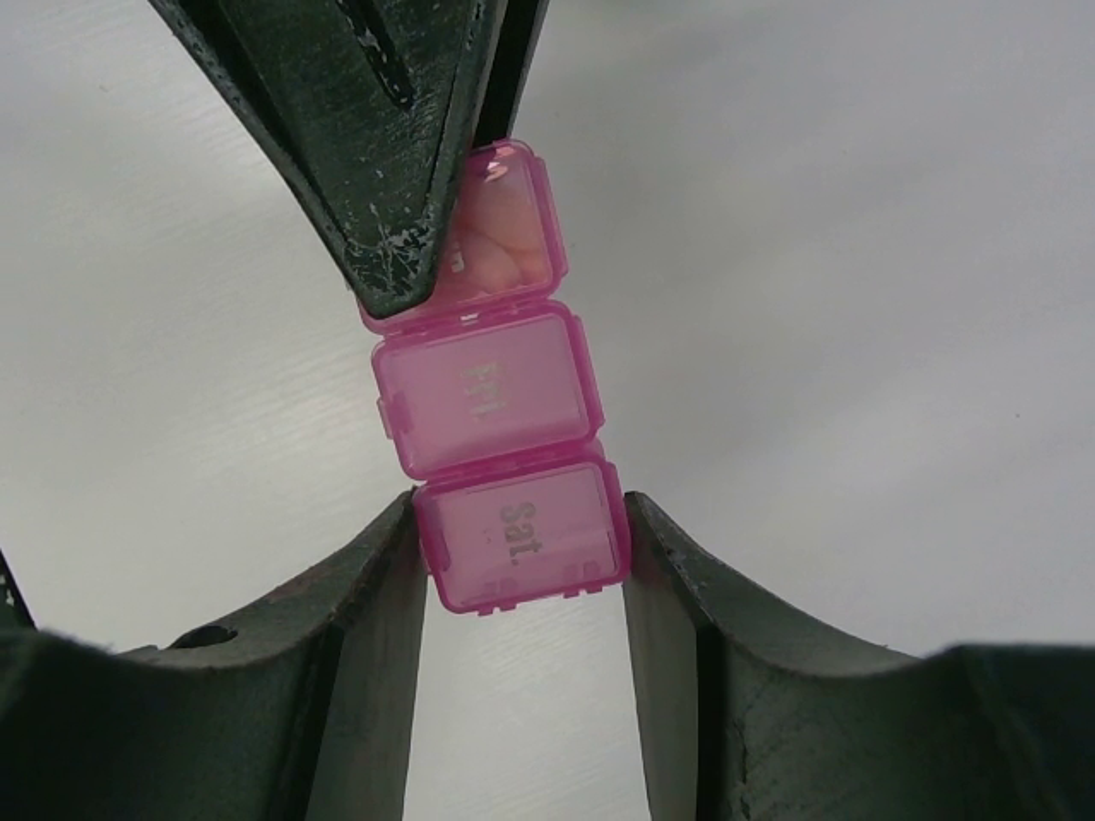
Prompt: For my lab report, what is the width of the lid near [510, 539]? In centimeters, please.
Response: Around 2.5 centimeters across.

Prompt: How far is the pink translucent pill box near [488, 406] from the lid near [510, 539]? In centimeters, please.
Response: Close to 2.6 centimeters.

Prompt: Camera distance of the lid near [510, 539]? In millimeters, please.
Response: The lid near [510, 539] sits about 128 millimeters away.

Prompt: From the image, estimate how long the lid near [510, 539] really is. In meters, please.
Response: Approximately 0.039 meters.

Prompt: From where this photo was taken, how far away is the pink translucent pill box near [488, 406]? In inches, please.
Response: Roughly 4.9 inches.

